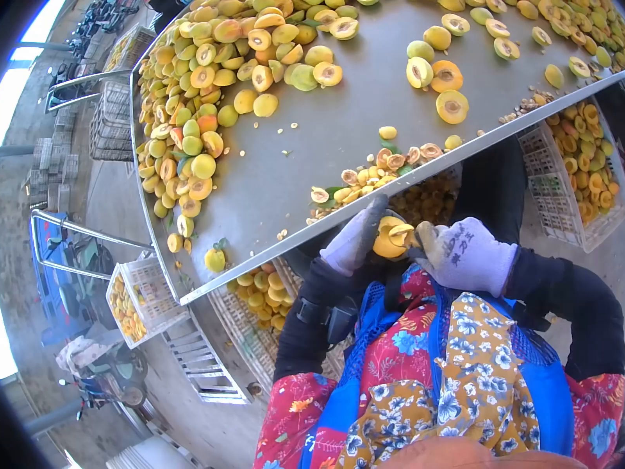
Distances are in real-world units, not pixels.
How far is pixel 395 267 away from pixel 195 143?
1.944 ft

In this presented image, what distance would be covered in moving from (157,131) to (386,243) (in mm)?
675

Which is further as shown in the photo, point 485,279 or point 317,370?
point 317,370

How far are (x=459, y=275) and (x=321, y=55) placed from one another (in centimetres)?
48.2

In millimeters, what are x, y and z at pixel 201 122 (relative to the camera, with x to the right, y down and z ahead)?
(-280, -273, 503)

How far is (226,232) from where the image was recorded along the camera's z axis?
0.575m

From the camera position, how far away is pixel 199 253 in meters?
0.623

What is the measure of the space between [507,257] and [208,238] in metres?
0.640

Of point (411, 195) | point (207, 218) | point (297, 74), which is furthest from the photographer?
point (411, 195)

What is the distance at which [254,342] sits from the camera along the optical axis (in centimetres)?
86.1

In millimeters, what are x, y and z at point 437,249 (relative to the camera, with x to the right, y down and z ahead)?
(147, 18, 254)

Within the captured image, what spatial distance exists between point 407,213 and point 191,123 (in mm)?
658

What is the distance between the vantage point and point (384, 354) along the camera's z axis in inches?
9.82

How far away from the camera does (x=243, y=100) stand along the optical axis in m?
0.486

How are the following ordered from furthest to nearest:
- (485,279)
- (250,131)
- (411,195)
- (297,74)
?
(411,195) > (250,131) > (297,74) > (485,279)

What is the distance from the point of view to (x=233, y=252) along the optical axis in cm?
57.8

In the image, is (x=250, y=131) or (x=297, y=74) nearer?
(x=297, y=74)

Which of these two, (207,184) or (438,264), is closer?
(438,264)

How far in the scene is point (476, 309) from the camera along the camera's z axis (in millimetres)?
209

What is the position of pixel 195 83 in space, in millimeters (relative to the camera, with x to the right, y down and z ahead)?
(-307, -380, 468)

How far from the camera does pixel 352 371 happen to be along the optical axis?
0.808 feet

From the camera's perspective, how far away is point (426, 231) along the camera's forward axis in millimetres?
274

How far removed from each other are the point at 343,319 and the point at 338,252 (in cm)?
9.8
